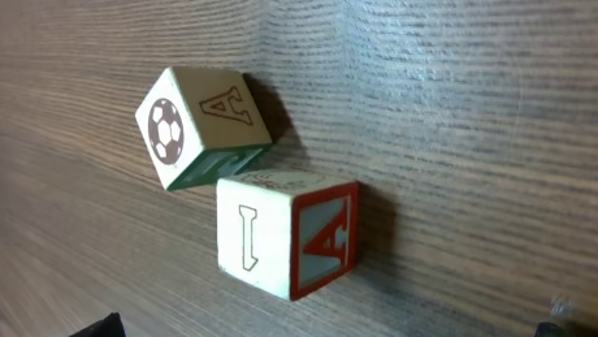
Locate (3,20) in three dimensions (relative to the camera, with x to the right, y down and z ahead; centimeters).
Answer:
(-21.7, -10.9, 33.0)

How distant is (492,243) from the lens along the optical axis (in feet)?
0.333

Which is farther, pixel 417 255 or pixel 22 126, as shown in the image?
pixel 22 126

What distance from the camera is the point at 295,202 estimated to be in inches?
4.18

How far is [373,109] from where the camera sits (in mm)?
121

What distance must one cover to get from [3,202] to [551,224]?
44.4 cm

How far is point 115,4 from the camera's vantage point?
0.707ft

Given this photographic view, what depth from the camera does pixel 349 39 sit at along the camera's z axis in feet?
0.409

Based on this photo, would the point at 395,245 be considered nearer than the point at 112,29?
Yes

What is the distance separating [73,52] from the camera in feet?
0.832

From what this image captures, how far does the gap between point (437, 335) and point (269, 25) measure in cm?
11.1

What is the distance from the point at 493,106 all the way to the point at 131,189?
18.7 cm

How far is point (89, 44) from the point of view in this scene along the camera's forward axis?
0.786 ft

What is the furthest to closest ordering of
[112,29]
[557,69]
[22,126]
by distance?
[22,126] → [112,29] → [557,69]

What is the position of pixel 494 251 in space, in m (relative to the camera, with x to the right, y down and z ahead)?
(0.049, 0.021, 0.101)

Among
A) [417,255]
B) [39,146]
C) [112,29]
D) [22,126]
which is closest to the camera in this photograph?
[417,255]

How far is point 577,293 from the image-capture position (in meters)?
0.089

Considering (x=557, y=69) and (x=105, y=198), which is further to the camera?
(x=105, y=198)

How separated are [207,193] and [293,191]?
0.079m

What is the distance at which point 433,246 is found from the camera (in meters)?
0.113

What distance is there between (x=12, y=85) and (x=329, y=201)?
322mm

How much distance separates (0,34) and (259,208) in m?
0.331

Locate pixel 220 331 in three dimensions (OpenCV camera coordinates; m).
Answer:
(-0.035, 0.072, 0.187)
